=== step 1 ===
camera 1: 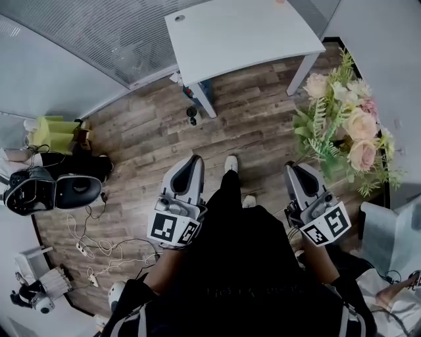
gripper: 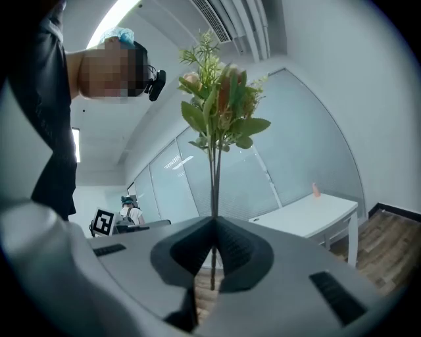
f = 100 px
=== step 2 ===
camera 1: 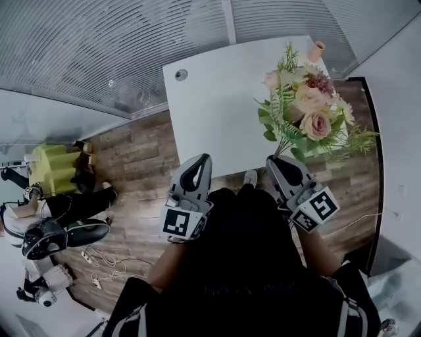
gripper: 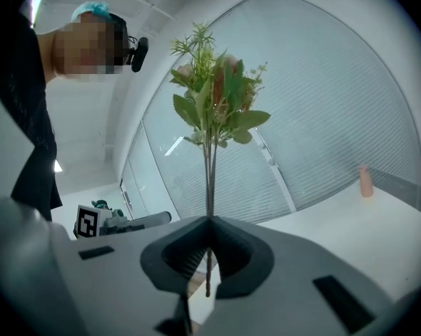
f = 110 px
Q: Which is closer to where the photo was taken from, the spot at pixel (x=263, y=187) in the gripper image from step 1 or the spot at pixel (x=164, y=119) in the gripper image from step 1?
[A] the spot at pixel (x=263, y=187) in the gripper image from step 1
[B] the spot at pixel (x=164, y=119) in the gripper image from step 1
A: [A]
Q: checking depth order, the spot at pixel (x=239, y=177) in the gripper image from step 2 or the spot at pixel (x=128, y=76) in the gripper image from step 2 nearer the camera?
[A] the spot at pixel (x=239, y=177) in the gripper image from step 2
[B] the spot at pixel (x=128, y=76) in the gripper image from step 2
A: [A]
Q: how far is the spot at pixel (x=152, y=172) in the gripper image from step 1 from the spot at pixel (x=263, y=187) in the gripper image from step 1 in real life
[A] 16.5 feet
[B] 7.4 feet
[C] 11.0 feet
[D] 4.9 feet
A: [B]
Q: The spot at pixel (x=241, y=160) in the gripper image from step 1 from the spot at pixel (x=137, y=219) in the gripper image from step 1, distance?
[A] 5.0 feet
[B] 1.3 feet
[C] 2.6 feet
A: [A]
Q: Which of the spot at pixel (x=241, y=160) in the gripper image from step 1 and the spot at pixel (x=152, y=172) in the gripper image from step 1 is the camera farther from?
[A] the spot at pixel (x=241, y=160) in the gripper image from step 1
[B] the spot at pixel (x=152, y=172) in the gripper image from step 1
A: [B]
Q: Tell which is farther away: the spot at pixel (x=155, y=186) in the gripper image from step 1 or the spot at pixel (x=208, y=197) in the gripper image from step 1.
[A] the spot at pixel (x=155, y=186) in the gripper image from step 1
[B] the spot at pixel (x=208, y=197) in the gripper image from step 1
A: [A]
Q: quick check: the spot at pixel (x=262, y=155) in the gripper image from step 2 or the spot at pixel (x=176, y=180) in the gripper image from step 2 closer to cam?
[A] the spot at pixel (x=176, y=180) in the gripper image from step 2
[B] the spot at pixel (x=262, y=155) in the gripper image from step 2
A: [B]
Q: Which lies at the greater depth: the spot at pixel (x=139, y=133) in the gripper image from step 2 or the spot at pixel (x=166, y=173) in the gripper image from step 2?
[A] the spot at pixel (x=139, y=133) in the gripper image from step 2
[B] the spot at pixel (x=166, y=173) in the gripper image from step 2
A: [A]
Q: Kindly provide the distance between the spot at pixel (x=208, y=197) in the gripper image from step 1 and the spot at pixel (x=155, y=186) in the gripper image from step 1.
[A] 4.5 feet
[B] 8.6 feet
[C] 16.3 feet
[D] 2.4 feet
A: [A]
